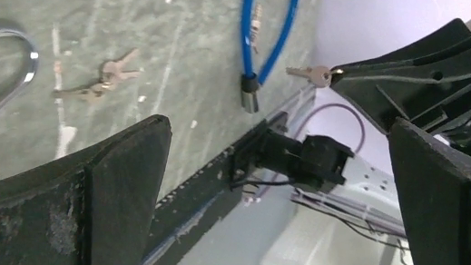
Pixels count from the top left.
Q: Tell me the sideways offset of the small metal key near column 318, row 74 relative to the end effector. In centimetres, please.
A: Approximately 2.2 centimetres right.
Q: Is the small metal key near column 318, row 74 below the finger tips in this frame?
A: No.
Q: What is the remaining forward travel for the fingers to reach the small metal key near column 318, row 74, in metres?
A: That'd be 0.101 metres.
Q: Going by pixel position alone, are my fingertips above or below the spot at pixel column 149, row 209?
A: In the shot, the fingertips are above the spot at pixel column 149, row 209.
